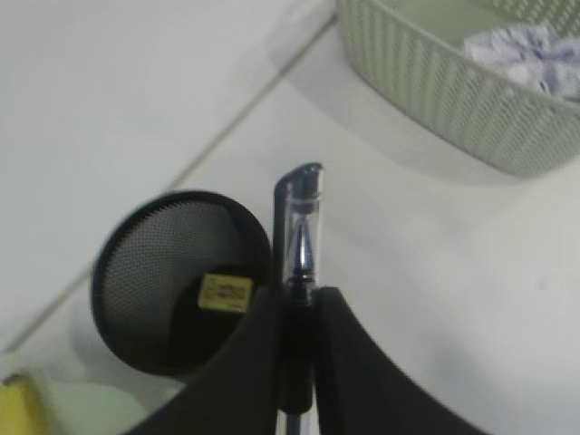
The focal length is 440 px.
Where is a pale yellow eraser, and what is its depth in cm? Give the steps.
Location: (227, 293)
Edges: (223, 310), (227, 275)
Span in the image = sqrt((227 - 223)^2 + (310 - 275)^2) = 35 px
Physical span ≈ 2.3 cm
Distance from the camera = focal length * physical span / span in the image = 440 * 2.3 / 35 = 28.9 cm
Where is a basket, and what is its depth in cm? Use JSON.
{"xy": [435, 90], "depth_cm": 28.8}
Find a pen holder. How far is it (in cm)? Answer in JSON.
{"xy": [154, 264], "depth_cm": 23.7}
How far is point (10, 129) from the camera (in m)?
0.38
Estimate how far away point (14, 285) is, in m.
0.32
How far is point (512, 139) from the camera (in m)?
0.28
